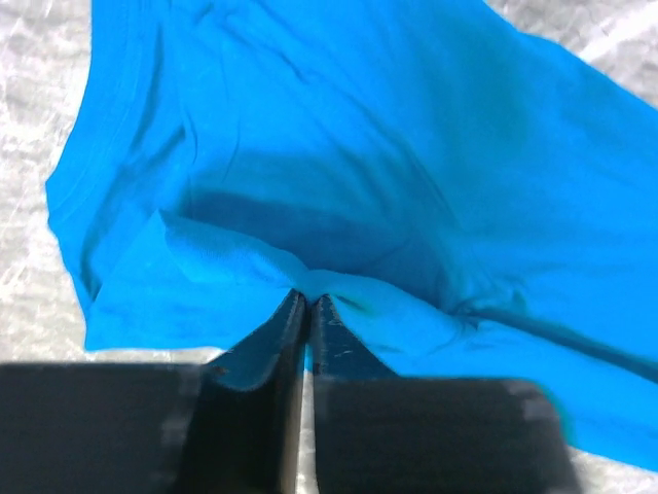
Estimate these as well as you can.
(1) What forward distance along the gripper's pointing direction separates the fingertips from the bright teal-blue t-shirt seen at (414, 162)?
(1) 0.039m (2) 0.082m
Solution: 2
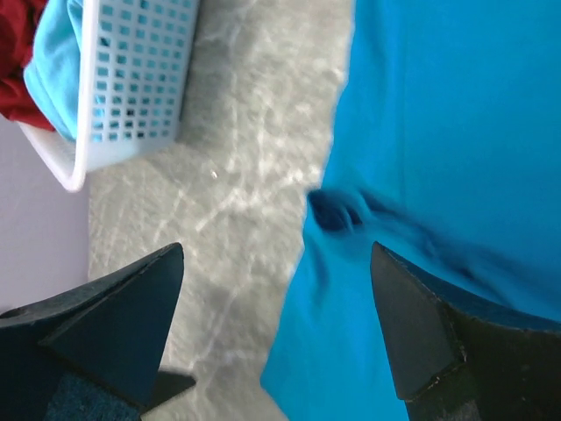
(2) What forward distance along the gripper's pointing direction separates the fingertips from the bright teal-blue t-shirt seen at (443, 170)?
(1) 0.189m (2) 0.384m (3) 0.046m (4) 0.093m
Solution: 3
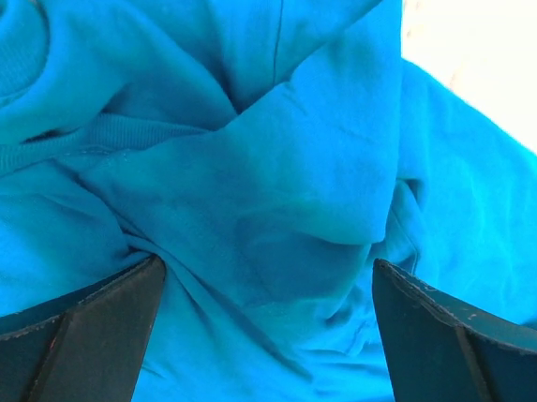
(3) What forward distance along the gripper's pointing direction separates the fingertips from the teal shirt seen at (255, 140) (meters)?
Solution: 0.024m
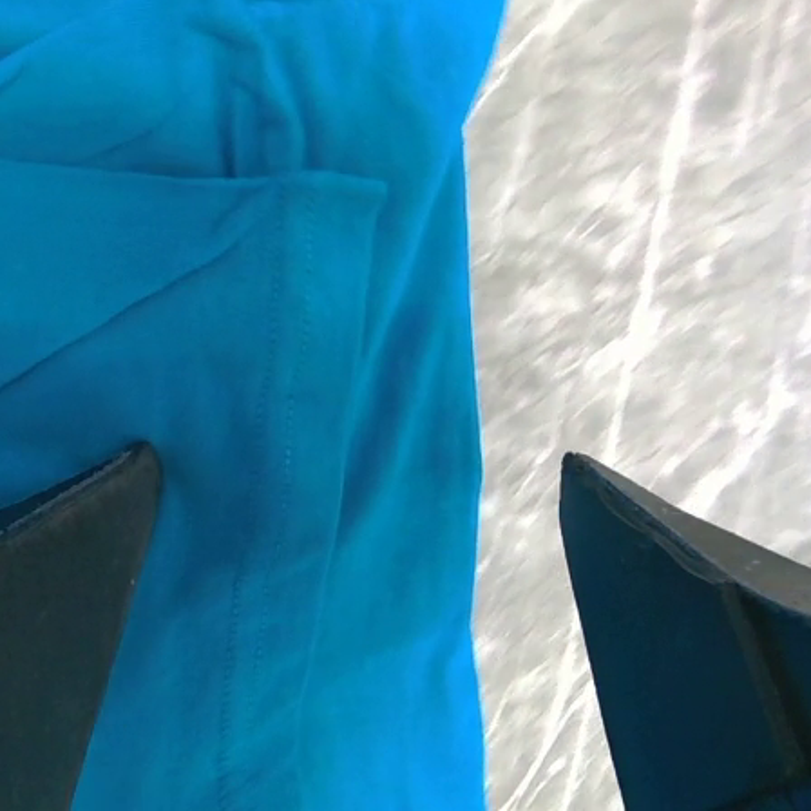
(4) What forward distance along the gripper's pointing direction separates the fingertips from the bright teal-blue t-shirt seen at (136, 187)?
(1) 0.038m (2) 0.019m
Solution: 1
